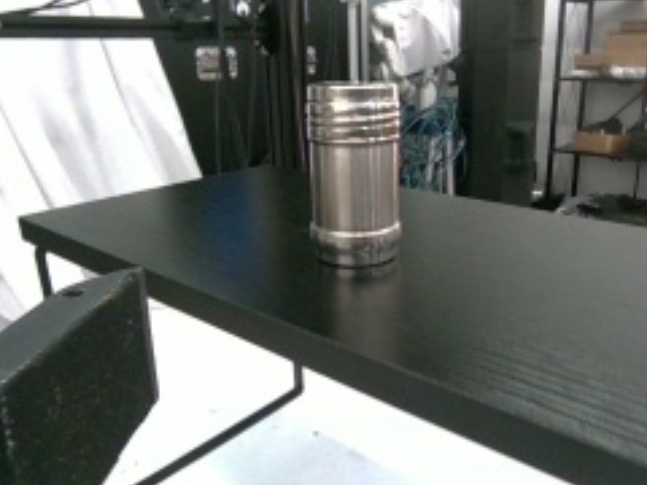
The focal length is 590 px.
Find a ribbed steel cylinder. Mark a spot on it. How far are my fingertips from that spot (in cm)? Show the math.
Where the fingertips would meet: pixel (426, 288), depth ~ 11.2 cm
Ribbed steel cylinder: pixel (357, 173), depth ~ 25.1 cm
Ahead = object depth - fingertip depth = 25.1 - 11.2 = 13.9 cm
Right of the fingertips ~ -1.8 cm
Down from the fingertips ~ -4.1 cm
Straight-line distance = sqrt(ahead**2 + right**2 + down**2) = sqrt(13.9**2 + (-1.8)**2 + (-4.1)**2) = 14.6 cm
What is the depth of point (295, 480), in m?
0.445
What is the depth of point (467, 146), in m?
2.545
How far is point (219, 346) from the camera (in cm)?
64.9
